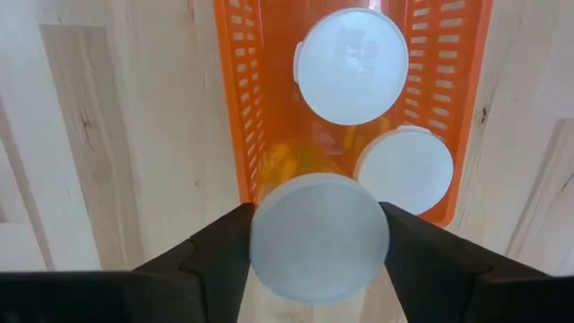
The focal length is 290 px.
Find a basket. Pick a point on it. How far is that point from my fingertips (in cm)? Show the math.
Where the fingertips would meet: pixel (316, 212), depth ≈ 10.9 cm
Basket: pixel (264, 26), depth ≈ 17.1 cm
Ahead = object depth − fingertip depth = 17.1 − 10.9 = 6.2 cm
Right of the fingertips ≈ -2.5 cm
Down from the fingertips ≈ -9.9 cm
Total distance = √(ahead² + right² + down²) = √(6.2² + (-2.5)² + (-9.9)²) = 11.9 cm
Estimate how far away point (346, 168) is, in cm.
20.0
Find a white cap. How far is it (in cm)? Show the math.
Pixel: (352, 53)
Edge pixels: (311, 107), (394, 24)
Apparent size = √((394 − 311)² + (107 − 24)²) = 117 px
Physical size ≈ 4.4 cm
Distance from the camera = focal length × physical size / apparent size = 290 × 4.4 / 117 = 10.9 cm
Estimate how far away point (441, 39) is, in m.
0.14
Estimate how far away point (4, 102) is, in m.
0.18
